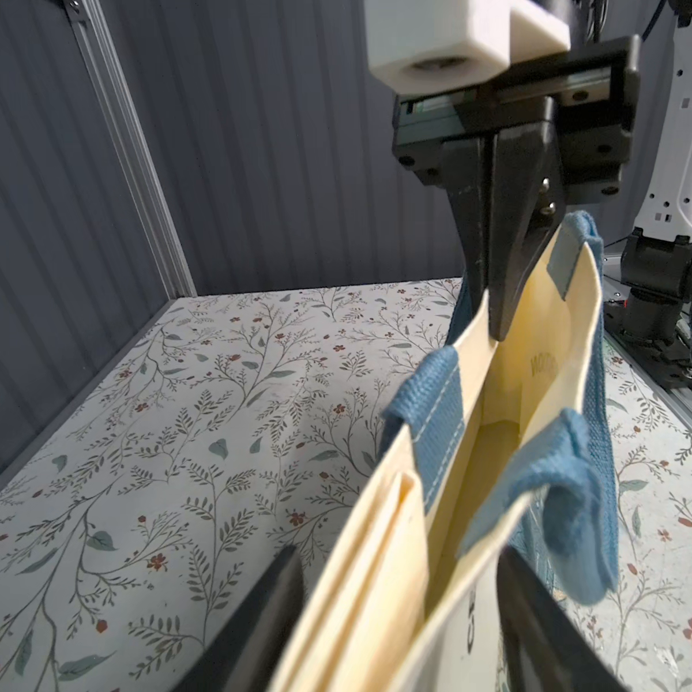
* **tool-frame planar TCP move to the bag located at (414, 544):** Right 4 millimeters and up 12 millimeters
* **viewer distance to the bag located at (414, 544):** 86 millimeters
